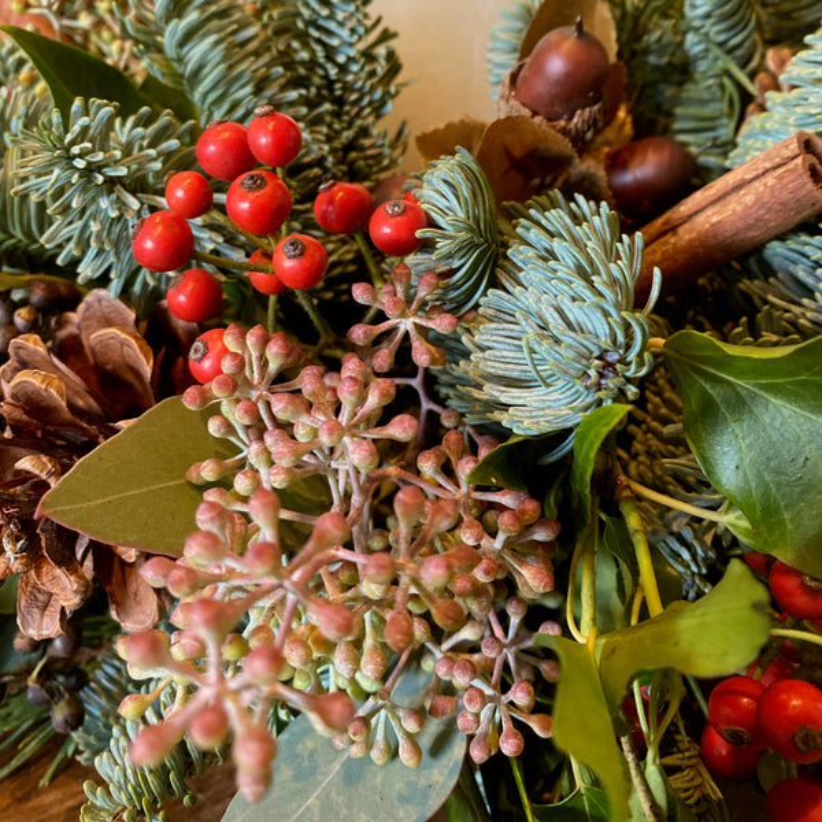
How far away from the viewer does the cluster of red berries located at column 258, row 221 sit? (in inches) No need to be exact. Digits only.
9

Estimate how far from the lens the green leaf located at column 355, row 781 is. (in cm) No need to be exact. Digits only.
22

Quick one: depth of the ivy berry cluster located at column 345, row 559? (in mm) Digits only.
195

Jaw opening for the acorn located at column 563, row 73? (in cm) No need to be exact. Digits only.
2

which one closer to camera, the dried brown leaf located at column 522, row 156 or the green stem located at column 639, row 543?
green stem

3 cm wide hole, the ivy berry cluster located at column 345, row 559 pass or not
no

